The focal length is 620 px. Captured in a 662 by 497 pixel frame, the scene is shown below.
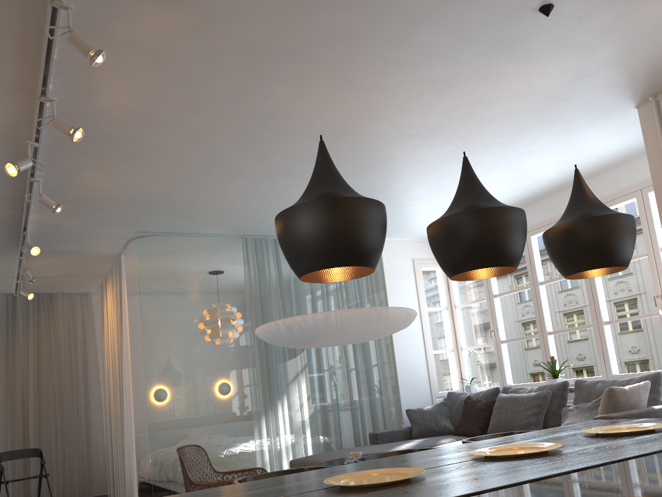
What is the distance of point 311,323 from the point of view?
4.91 metres

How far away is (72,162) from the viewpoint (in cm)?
437

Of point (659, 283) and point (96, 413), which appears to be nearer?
point (659, 283)

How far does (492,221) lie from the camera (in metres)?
2.42

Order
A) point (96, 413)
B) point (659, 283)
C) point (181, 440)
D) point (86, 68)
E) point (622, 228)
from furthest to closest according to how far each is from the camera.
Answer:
point (96, 413)
point (181, 440)
point (659, 283)
point (86, 68)
point (622, 228)

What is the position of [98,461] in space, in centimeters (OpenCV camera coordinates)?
(-309, 283, 800)

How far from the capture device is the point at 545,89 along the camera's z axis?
13.5ft

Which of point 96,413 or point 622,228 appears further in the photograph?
point 96,413

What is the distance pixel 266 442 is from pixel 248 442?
0.62 ft

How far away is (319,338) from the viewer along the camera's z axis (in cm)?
509

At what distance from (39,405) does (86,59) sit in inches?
241

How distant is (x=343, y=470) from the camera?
2459 mm

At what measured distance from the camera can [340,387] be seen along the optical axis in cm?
671

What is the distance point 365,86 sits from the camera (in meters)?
3.80

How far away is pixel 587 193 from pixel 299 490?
1.92 m

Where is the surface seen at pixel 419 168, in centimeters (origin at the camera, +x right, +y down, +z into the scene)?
(75, -67, 529)

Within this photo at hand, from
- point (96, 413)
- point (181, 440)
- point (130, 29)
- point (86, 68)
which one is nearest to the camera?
point (130, 29)

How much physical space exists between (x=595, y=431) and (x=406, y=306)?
4620mm

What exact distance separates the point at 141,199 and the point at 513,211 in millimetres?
3630

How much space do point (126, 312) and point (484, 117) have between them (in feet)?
14.1

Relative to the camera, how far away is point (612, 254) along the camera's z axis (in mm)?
2760

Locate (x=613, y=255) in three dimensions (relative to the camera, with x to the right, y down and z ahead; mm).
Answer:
(1259, 34, 2761)

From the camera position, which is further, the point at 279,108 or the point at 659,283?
the point at 659,283
